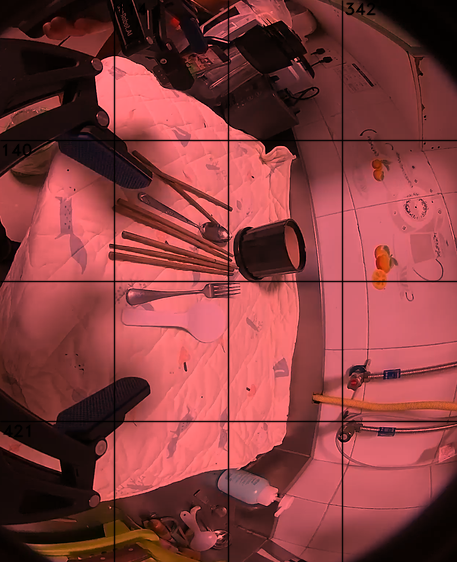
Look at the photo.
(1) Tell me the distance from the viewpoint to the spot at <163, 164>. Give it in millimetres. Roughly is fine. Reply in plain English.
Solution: Measured from the camera, the spot at <163, 164> is 321 mm away.
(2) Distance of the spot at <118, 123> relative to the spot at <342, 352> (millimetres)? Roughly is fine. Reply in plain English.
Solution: The actual distance between the spot at <342, 352> and the spot at <118, 123> is close to 644 mm.
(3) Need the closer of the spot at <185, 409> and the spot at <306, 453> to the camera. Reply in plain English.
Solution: The spot at <185, 409> and the spot at <306, 453> differ in depth, and the closer of them is the spot at <185, 409>.
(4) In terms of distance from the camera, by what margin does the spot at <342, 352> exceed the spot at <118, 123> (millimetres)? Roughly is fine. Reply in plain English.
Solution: The depth of the spot at <342, 352> exceeds that of the spot at <118, 123> by 208 mm.
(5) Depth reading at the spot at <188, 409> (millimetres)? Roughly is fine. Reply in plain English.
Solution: The distance from the camera to the spot at <188, 409> comes out to 305 mm.
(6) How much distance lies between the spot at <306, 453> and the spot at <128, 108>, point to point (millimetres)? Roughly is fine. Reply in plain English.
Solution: distance from the spot at <306, 453> to the spot at <128, 108> is roughly 867 mm
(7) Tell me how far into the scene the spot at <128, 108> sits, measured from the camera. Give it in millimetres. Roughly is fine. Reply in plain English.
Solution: The estimated depth of the spot at <128, 108> from the camera is 266 mm.
